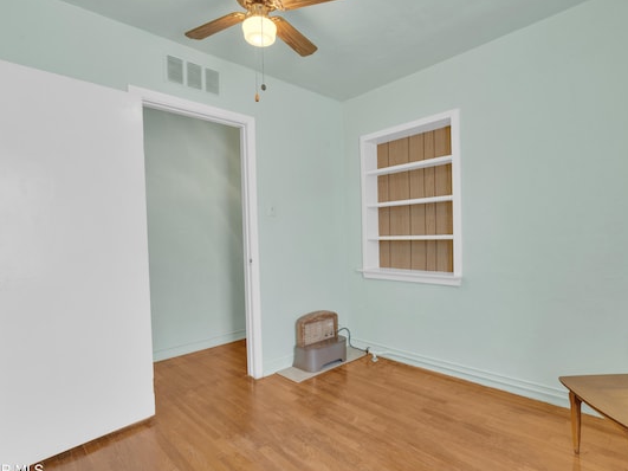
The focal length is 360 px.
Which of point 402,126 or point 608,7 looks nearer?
point 608,7

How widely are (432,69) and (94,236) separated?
262 cm

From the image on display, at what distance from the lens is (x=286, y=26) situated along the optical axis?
1881 mm

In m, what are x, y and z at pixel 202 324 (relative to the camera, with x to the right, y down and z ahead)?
(-1.12, 0.91, 3.77)

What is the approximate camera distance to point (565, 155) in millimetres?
2124

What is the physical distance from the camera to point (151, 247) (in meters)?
3.50

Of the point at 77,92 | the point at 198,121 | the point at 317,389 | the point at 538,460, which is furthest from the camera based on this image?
the point at 198,121

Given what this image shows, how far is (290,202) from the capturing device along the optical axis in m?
3.17

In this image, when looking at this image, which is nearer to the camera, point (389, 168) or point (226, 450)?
point (226, 450)

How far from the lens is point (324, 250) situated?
11.3 feet

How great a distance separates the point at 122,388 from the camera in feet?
7.28

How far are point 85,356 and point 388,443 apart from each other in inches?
68.2

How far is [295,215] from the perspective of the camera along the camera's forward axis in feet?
10.5

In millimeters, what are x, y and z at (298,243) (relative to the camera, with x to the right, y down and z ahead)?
(-127, 69, 3222)

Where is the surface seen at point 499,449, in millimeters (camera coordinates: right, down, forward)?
(967, 1108, 1793)

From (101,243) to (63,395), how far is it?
832 mm

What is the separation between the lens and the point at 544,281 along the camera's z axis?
2240 millimetres

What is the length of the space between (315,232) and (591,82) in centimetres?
227

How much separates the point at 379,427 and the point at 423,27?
2.49 meters

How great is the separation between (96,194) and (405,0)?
6.75 feet

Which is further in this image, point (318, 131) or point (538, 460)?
point (318, 131)

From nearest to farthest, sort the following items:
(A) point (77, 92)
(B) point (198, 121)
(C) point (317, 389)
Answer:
(A) point (77, 92)
(C) point (317, 389)
(B) point (198, 121)

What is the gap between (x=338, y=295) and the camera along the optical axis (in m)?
3.54
